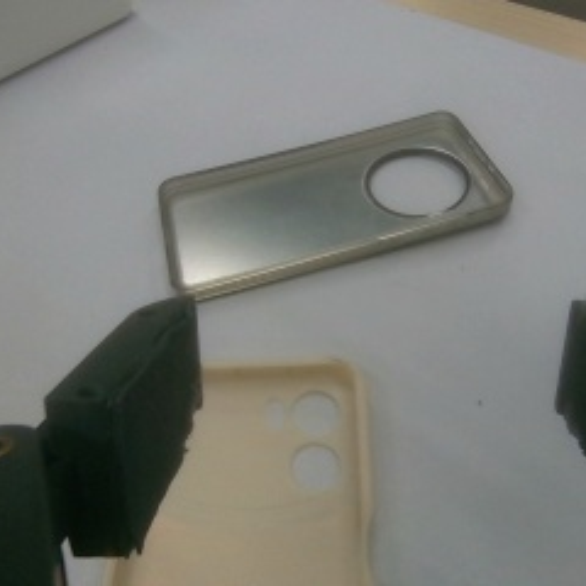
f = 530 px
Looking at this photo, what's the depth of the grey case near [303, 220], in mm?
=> Depth: 263 millimetres.
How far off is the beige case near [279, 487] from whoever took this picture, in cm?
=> It's about 18.1 centimetres away.
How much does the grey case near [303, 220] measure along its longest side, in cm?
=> My estimate is 17.2 centimetres.
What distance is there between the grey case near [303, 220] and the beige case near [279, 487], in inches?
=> About 5.1 inches.
